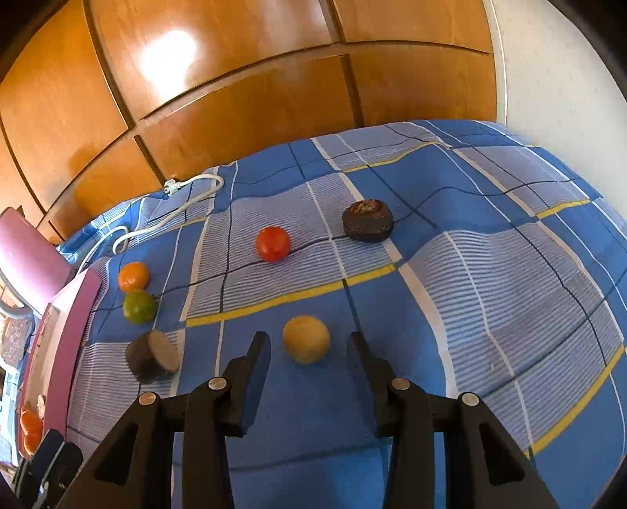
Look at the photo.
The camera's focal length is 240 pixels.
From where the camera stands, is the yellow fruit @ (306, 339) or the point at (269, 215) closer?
the yellow fruit @ (306, 339)

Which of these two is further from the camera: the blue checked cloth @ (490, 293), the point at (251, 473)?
the blue checked cloth @ (490, 293)

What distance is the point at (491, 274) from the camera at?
12.9 centimetres

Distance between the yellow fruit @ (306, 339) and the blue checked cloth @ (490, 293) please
11.9 centimetres

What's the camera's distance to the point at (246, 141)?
37.5 centimetres

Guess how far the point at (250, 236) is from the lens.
22.7 centimetres

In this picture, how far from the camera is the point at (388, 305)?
13.7 centimetres

